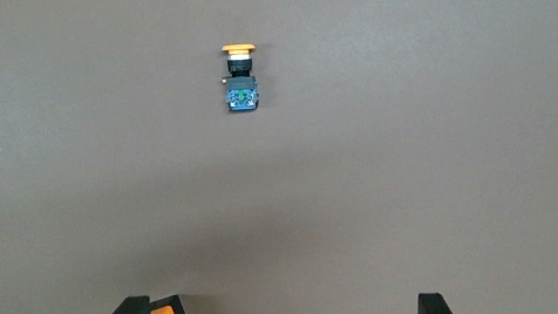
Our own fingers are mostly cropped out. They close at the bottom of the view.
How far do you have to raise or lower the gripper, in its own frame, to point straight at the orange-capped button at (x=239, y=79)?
85 millimetres up
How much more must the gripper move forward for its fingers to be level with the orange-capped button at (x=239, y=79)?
376 millimetres
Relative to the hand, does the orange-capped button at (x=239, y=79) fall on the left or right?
Left
